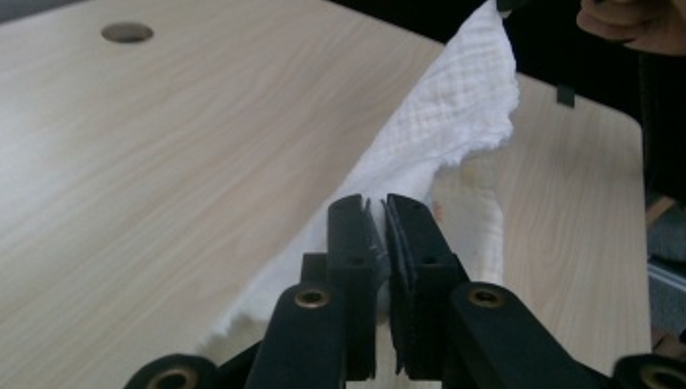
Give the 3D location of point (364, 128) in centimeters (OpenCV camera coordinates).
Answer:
(1.9, -6.0, 38.3)

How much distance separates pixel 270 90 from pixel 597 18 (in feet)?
0.878

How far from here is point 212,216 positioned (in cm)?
28.0

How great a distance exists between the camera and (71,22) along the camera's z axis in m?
0.427

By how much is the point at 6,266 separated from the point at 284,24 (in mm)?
390

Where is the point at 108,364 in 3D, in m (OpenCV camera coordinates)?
(-0.115, 0.084, 0.202)

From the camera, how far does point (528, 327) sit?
0.063 m

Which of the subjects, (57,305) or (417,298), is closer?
(417,298)

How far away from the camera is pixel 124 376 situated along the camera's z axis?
0.655ft

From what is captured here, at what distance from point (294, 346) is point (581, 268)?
30.6 centimetres

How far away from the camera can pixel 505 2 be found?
0.829 feet

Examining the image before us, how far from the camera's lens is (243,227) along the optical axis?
278mm

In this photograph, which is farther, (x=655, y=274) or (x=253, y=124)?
(x=655, y=274)

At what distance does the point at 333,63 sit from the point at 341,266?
0.411 m

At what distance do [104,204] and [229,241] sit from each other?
0.086 meters

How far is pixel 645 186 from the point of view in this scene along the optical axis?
1.367 feet

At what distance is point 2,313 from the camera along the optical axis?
0.210 m

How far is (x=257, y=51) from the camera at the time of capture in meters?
0.450

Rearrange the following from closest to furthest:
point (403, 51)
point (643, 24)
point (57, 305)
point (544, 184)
point (57, 305) → point (643, 24) → point (544, 184) → point (403, 51)

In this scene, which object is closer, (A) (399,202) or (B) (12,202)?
(A) (399,202)

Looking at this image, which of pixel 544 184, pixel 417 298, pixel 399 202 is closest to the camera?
pixel 417 298

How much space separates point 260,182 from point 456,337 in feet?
0.844

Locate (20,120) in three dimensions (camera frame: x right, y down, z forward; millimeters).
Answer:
(-244, -56, 312)
